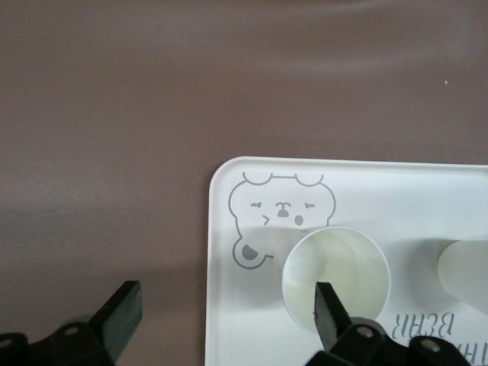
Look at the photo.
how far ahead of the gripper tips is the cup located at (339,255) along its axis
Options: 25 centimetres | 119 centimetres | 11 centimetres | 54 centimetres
11 centimetres

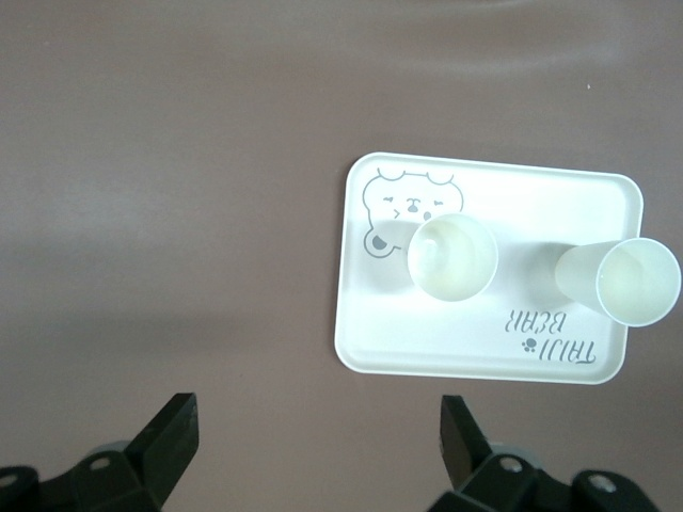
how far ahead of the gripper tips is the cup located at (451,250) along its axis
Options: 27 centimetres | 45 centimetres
27 centimetres

